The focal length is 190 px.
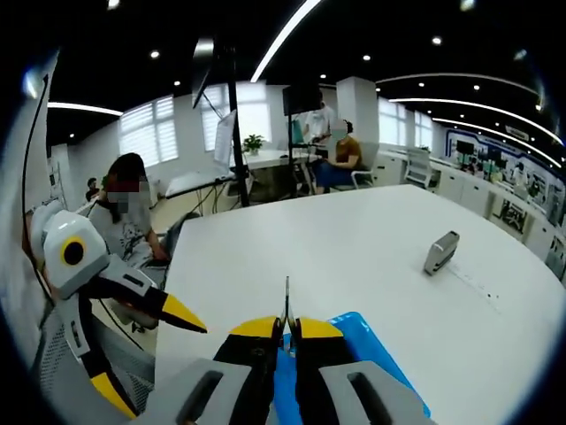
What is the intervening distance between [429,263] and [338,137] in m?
1.763

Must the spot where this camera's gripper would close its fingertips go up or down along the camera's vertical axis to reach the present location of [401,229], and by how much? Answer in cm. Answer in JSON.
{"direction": "up", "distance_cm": 5.0}

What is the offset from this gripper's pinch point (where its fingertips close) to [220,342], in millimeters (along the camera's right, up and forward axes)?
(-94, -101, 87)

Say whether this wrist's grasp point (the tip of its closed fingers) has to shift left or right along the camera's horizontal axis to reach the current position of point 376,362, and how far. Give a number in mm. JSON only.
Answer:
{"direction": "right", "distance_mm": 94}

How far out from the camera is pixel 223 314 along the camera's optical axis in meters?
0.257

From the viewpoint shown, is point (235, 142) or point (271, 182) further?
point (271, 182)

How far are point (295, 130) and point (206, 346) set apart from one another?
6.099 feet

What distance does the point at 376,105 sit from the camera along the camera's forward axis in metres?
2.970

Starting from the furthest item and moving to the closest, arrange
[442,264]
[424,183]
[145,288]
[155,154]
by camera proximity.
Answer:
[155,154]
[424,183]
[442,264]
[145,288]

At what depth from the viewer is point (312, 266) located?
0.355 m

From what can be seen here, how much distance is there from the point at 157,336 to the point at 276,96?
4575mm

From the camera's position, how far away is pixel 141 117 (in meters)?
2.767

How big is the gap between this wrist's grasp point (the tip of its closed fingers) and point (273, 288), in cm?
19.0

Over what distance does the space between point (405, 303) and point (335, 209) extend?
39.9cm

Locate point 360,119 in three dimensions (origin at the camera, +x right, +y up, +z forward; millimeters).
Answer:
(1471, 2076, 3033)

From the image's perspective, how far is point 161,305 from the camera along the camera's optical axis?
131 mm

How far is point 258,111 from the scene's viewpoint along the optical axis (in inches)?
140.82

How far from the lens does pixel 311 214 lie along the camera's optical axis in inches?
22.40

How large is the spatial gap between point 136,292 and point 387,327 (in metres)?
0.312

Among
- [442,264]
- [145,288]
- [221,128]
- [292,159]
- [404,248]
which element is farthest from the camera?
[292,159]

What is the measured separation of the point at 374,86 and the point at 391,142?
1.897 meters

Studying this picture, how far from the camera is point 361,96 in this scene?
9.219 ft

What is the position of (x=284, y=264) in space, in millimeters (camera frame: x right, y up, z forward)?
(-2, -77, 366)

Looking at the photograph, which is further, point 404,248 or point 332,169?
point 332,169

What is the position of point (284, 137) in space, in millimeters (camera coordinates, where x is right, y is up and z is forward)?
(-28, 2035, 3990)

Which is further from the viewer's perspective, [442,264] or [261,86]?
[261,86]

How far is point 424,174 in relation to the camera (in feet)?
6.656
